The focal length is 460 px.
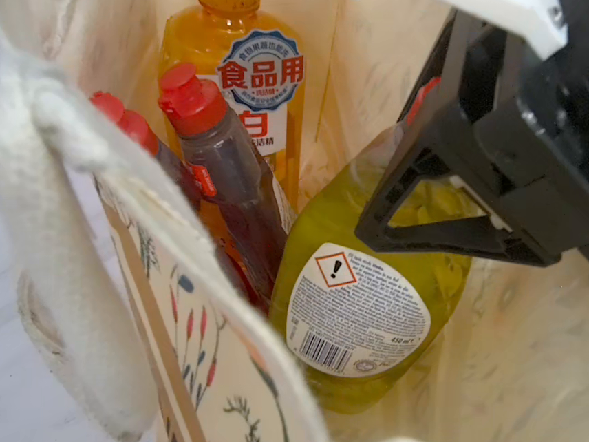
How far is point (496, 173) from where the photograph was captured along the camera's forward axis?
110mm

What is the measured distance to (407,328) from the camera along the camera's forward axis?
0.651ft

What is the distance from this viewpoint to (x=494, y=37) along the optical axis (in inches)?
4.60

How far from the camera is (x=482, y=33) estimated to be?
0.399 feet

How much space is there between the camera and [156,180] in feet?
0.29

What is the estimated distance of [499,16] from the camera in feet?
0.35

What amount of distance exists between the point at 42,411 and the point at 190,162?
0.22 m

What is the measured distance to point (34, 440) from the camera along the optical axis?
1.069 feet

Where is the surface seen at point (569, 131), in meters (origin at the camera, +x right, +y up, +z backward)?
(0.064, 0.020, -0.101)

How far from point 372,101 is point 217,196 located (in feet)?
0.38

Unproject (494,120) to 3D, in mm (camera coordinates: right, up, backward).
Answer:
(44, 20, -98)

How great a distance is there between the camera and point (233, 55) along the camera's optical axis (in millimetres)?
276

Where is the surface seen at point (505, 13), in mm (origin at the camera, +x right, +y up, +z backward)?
(50, 45, -105)

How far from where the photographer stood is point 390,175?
144mm
